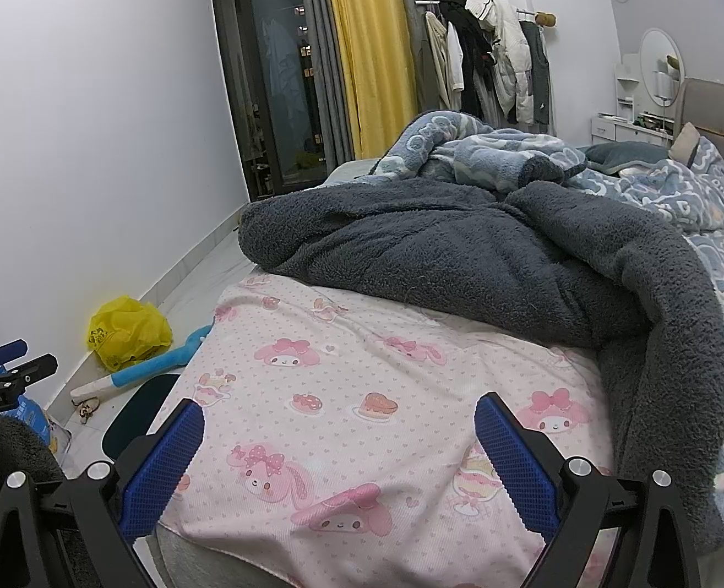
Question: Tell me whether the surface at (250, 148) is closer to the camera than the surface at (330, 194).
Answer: no

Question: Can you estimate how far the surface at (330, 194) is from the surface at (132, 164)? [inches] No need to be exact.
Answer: I get 51 in.

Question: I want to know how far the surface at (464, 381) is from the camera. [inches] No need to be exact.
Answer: Approximately 11 in.

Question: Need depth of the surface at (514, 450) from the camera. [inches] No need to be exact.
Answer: It's about 3 in away.

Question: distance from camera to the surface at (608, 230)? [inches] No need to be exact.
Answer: I'd estimate 10 in.

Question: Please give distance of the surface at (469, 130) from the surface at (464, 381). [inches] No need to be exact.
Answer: My estimate is 26 in.

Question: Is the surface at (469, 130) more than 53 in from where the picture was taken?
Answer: no

